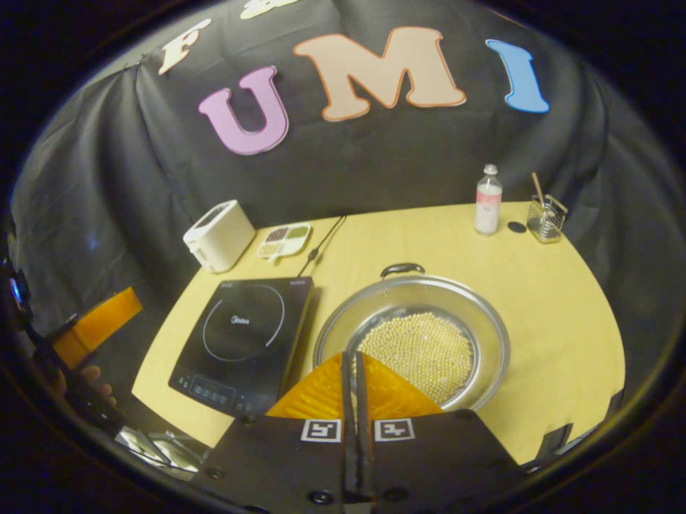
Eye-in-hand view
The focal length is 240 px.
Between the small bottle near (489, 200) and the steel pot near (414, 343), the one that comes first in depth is the steel pot.
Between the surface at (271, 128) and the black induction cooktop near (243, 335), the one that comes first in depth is the black induction cooktop near (243, 335).
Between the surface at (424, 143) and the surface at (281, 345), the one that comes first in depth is the surface at (281, 345).
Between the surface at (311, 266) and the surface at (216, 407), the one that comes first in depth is the surface at (216, 407).
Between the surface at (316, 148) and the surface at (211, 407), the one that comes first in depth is the surface at (211, 407).
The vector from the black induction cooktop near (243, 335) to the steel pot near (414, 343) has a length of 301 millimeters.
